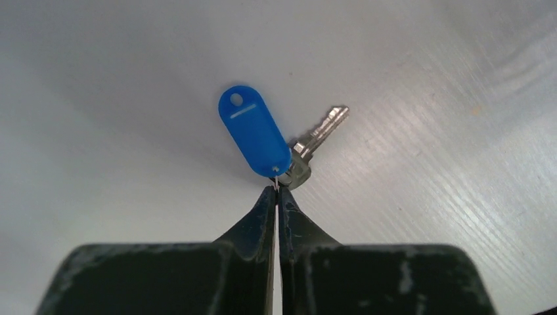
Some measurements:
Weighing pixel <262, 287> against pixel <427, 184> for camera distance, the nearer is pixel <262, 287>.
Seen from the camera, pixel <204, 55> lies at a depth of 12.6 cm.
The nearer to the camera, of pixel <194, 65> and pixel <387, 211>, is pixel <194, 65>.
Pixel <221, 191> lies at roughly 16.2 cm from the camera.
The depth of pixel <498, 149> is 13.6 cm.
